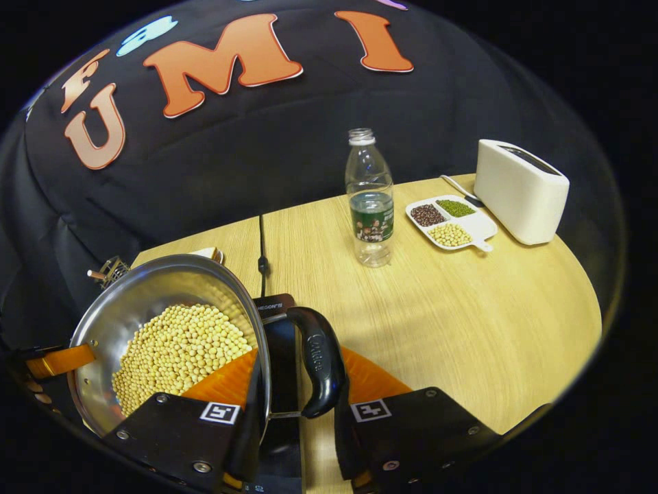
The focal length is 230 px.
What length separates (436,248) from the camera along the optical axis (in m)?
0.357

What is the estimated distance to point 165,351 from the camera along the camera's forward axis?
15.4 cm

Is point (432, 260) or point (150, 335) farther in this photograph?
point (432, 260)

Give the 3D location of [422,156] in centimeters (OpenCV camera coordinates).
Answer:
(30.3, -31.3, 59.0)

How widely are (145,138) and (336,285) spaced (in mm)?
639

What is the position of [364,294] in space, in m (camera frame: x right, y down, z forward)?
(0.054, 0.078, 0.315)

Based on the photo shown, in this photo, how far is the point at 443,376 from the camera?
7.47 inches

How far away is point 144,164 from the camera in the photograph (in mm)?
415

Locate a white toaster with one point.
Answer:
(520, 191)

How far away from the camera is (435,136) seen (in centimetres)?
54.4

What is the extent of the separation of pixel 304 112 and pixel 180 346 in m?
0.585

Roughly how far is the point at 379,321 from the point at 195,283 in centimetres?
23.1

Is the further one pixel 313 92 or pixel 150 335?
pixel 313 92

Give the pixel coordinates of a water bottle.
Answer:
(369, 206)

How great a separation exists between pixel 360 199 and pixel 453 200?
11.94 inches

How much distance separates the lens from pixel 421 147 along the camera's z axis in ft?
1.867

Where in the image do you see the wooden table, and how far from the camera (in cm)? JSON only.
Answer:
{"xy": [454, 322], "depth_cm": 24.4}

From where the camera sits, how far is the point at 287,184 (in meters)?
0.589

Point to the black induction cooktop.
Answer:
[282,336]

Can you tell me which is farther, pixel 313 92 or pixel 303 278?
pixel 313 92

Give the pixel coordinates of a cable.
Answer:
(262,247)

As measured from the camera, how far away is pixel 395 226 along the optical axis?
42.5cm
